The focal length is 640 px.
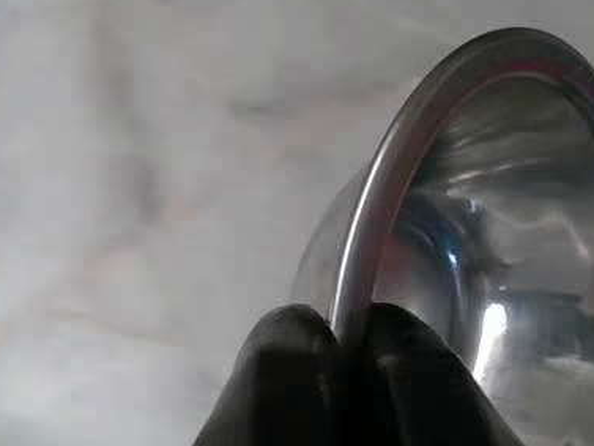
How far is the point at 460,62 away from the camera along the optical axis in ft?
0.35

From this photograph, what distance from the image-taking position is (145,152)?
807mm

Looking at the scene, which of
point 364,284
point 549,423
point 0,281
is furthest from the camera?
point 0,281

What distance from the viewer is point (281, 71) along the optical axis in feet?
2.69

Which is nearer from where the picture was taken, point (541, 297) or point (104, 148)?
point (541, 297)

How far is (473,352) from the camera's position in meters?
0.18

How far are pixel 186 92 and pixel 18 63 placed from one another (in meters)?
0.22

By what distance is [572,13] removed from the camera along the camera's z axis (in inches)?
33.14

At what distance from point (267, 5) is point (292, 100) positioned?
0.414ft

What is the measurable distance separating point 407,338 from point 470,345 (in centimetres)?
10.8

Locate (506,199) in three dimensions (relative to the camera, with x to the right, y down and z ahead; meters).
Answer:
(0.055, -0.006, 0.169)

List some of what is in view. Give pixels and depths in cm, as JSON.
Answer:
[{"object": "steel bowl", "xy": [520, 268], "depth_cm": 17.7}]

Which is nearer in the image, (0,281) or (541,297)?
(541,297)

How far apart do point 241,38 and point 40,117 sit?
275 mm

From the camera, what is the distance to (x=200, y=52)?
82.3cm

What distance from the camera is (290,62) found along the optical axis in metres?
0.82

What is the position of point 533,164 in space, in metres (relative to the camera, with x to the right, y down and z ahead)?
(0.059, -0.014, 0.162)

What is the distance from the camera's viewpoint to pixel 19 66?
0.83m
